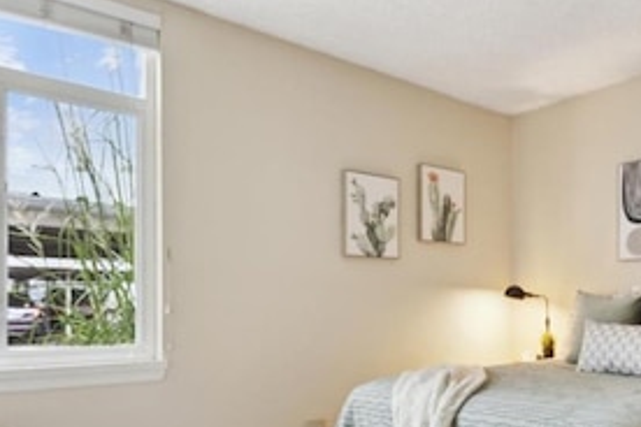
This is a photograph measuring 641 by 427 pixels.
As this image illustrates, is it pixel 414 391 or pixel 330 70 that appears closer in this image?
pixel 414 391

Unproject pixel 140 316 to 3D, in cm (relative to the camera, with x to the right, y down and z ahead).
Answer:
(-85, 54, 307)

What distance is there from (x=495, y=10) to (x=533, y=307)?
217cm

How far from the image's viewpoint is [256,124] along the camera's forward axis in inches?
136

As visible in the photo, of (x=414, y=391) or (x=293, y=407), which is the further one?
(x=293, y=407)

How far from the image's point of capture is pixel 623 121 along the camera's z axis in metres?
3.69

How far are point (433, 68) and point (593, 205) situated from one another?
140 cm

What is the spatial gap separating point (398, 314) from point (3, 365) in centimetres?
215

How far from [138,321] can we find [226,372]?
507mm

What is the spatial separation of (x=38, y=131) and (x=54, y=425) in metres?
1.34

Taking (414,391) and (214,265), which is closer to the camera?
(414,391)

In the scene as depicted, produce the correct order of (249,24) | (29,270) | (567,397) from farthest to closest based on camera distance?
(249,24)
(29,270)
(567,397)

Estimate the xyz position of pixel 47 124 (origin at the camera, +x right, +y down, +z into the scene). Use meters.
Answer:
(-1.20, -0.36, 3.08)

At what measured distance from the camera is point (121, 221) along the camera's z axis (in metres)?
3.14

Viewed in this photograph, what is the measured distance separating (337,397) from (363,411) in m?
1.16

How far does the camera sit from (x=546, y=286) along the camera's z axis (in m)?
4.06

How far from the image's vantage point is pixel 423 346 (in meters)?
3.89

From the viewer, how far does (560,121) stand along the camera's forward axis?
163 inches

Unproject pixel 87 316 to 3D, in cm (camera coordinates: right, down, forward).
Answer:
(-107, 52, 300)

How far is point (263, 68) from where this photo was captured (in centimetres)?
352

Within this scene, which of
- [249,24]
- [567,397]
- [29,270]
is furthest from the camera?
[249,24]

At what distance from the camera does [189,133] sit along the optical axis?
3241 millimetres

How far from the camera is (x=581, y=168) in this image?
392 cm
